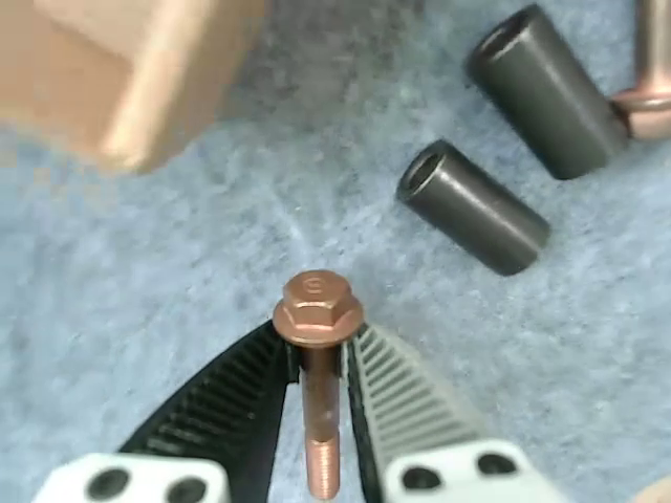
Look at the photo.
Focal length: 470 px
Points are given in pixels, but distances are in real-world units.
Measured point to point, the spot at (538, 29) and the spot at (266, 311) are 0.095m apart.
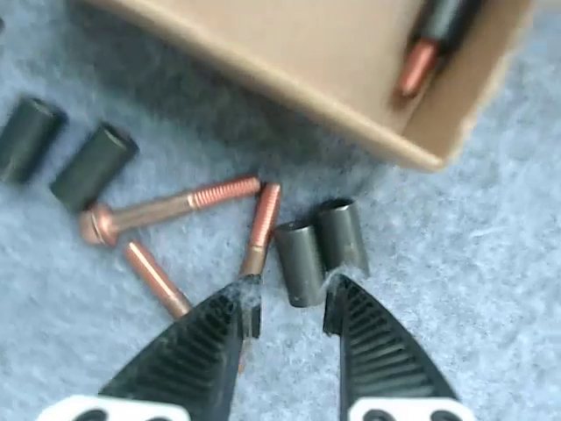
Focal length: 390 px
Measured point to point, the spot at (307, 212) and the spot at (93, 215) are 0.088m apart.
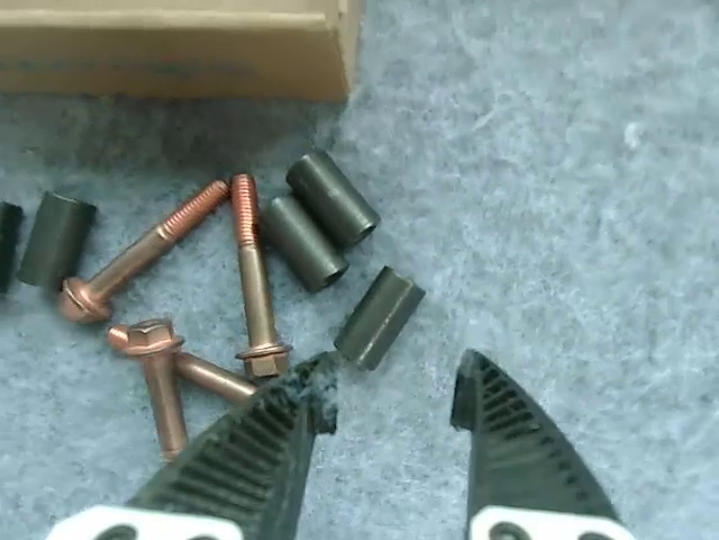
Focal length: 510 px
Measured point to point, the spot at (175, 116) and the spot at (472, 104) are 0.115m apart.
